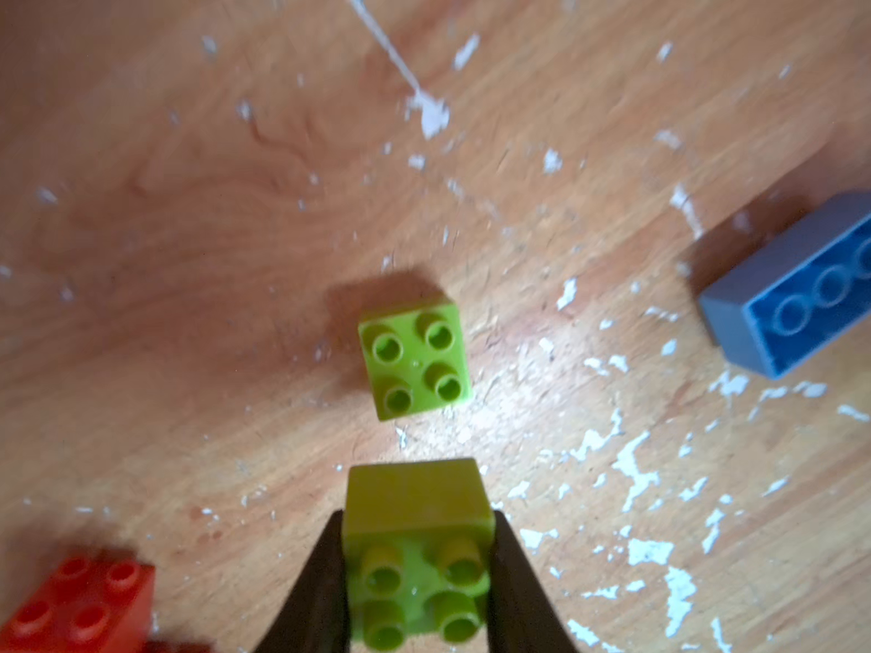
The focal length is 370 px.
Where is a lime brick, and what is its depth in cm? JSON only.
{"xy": [417, 521], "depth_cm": 7.9}
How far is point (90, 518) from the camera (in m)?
0.14
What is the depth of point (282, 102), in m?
0.11
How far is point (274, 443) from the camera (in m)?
0.14
